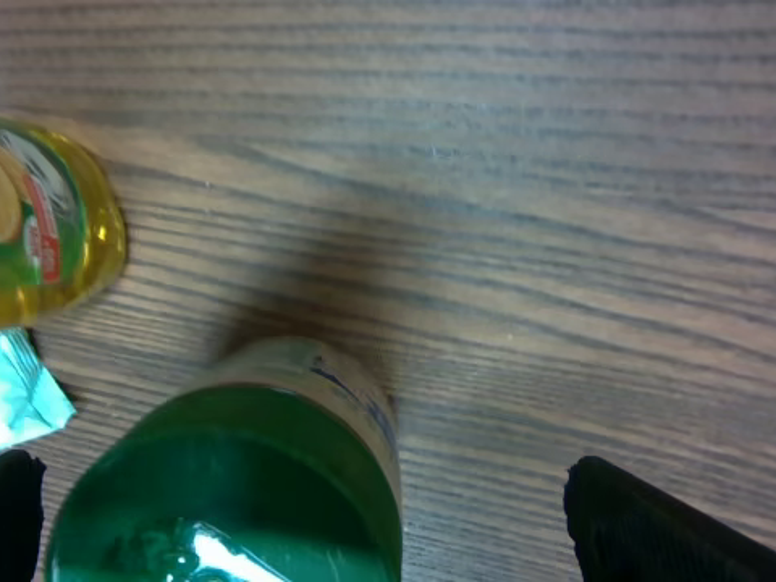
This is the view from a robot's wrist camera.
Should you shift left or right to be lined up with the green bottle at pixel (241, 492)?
left
